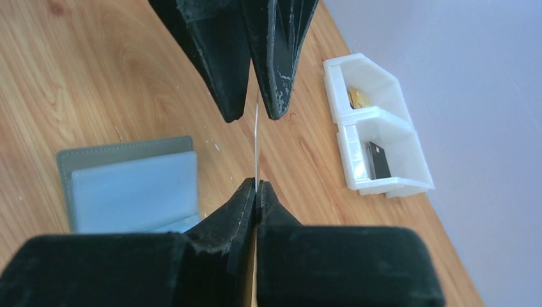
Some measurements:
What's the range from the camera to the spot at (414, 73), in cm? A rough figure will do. 60
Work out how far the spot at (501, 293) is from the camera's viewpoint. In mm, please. 611
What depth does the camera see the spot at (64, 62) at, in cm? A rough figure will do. 24
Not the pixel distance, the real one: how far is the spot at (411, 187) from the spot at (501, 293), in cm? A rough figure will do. 43
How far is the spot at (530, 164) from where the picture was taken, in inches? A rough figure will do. 20
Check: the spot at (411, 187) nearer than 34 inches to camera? yes
